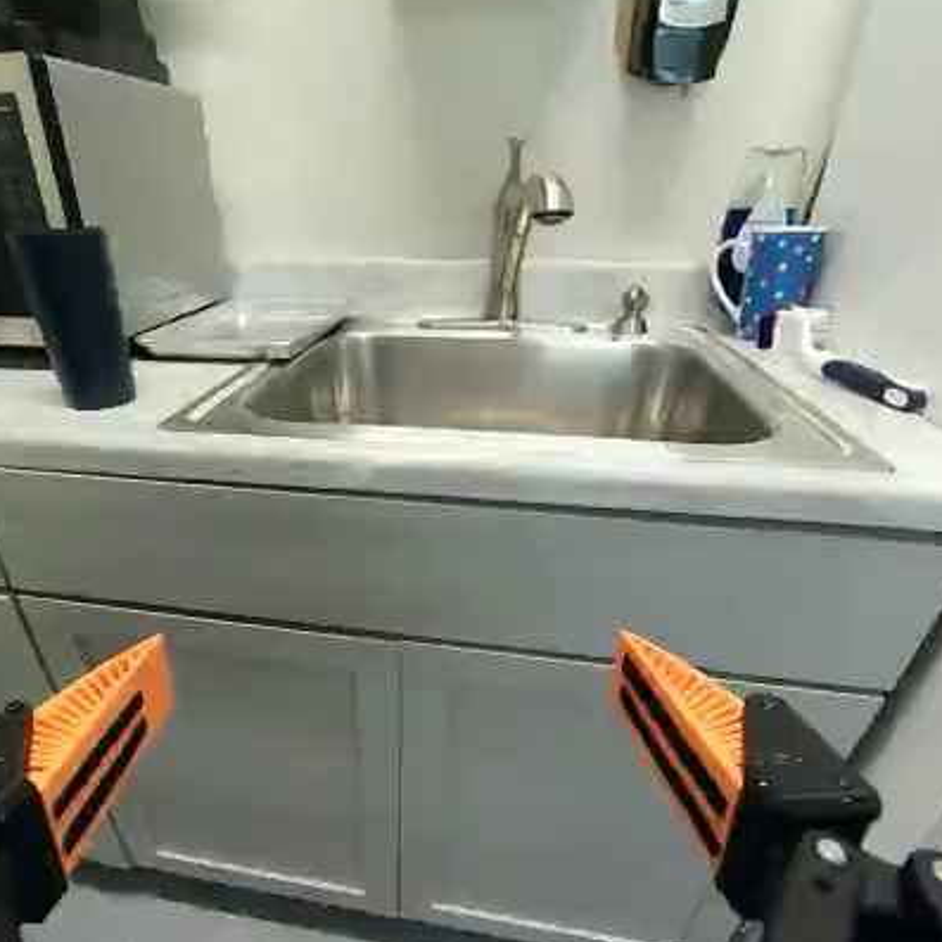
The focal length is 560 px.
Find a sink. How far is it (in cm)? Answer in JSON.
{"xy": [554, 383], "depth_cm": 86.1}
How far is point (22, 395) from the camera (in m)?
0.631
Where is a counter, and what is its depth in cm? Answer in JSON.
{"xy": [511, 482], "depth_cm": 47.2}
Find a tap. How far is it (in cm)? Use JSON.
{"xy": [511, 236], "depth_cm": 78.9}
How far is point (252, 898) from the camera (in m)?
0.920
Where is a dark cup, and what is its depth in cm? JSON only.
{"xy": [77, 316], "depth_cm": 53.9}
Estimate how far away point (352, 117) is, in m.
0.872
